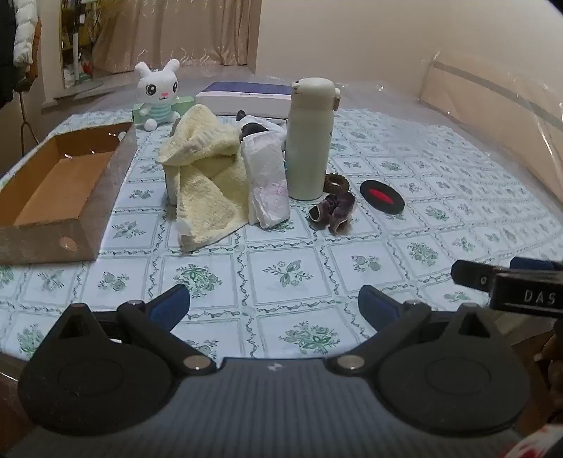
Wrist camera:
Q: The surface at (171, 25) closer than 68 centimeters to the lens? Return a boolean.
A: false
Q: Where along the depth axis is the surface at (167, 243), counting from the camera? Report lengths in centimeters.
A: approximately 30.4 centimeters
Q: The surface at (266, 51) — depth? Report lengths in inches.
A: approximately 50.8 inches
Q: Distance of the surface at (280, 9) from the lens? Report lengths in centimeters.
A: approximately 112.8 centimeters
